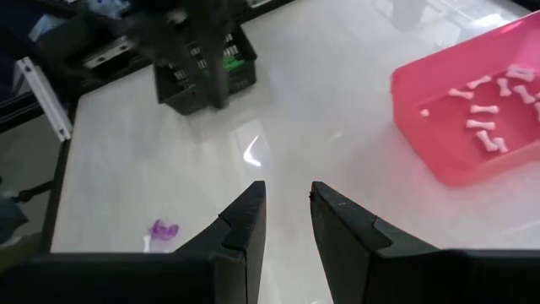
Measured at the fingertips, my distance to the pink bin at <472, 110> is 29.8 centimeters.
